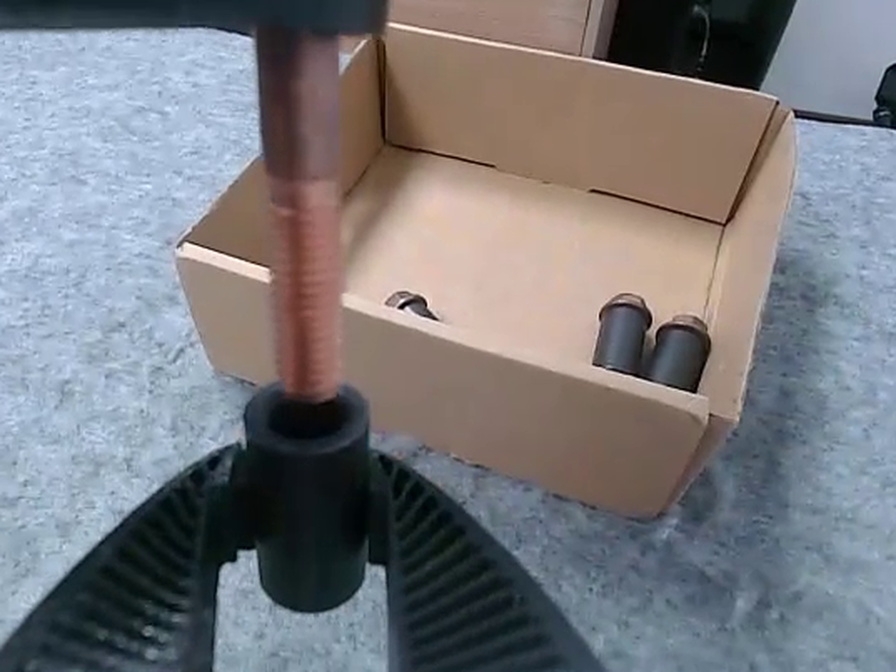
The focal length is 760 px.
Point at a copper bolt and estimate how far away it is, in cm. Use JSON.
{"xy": [296, 64], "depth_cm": 8.4}
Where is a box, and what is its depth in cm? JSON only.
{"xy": [526, 185], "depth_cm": 38.6}
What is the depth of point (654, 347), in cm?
29.5
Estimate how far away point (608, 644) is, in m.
0.234
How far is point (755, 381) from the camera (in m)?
0.295
